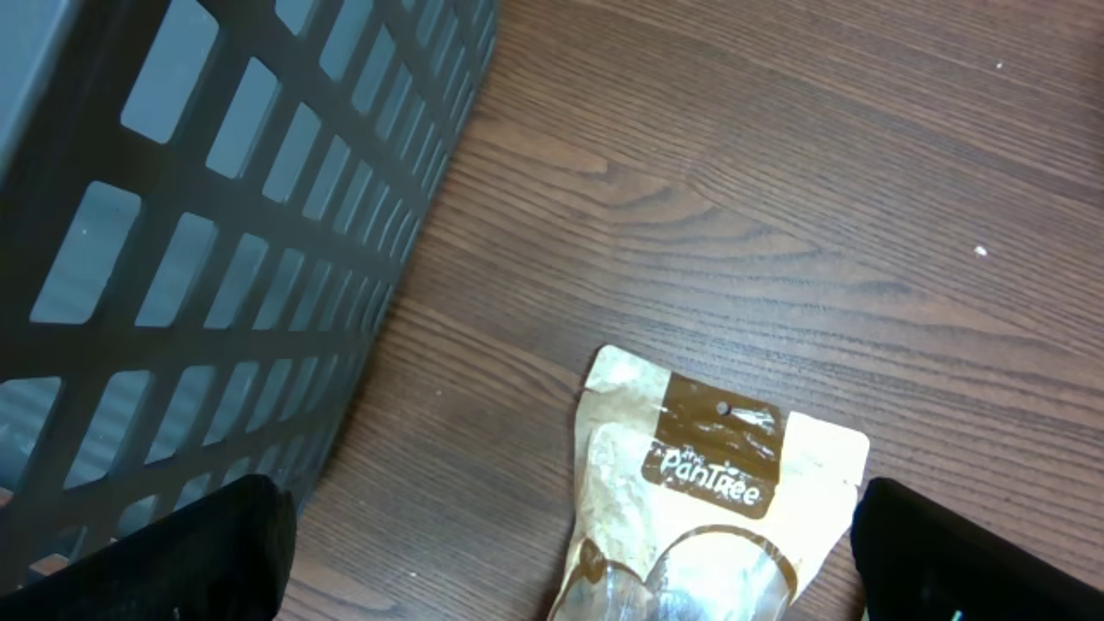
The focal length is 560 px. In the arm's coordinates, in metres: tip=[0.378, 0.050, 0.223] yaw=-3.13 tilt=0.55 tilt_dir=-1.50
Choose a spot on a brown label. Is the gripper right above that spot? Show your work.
Brown label: pixel (715, 454)
Where the gripper would land: (566, 409)
Gap right in the image ~ 0.081 m
Gap up in the image ~ -0.022 m
Image right, in the arm's axes = (cos(yaw), sin(yaw)) = (cos(-3.13), sin(-3.13)) = (-1.000, -0.012)
Image up, in the arm's axes = (-sin(yaw), cos(yaw)) = (0.012, -1.000)
Move = gap right * image right + gap up * image up = 0.081 * (-1.000, -0.012) + (-0.022) * (0.012, -1.000) = (-0.081, 0.021) m
New position = tip + move = (0.378, 0.050) + (-0.081, 0.021) = (0.297, 0.071) m
Distance to move = sqrt((-0.081)**2 + 0.021**2) = 0.084 m
Lined up (within 0.02 m)? 0.084 >= 0.02, so no
